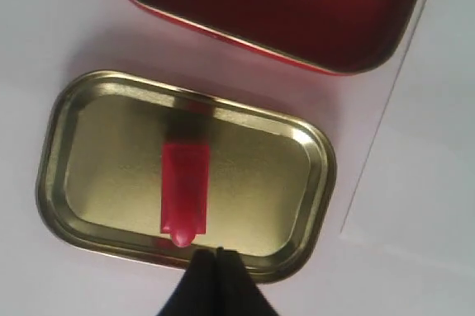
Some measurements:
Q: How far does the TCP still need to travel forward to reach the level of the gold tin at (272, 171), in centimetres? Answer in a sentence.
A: That'd be 8.9 centimeters.
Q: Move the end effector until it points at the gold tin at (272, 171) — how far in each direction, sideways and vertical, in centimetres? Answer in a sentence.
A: Adjust 3.0 centimeters to the right and 0.1 centimeters up.
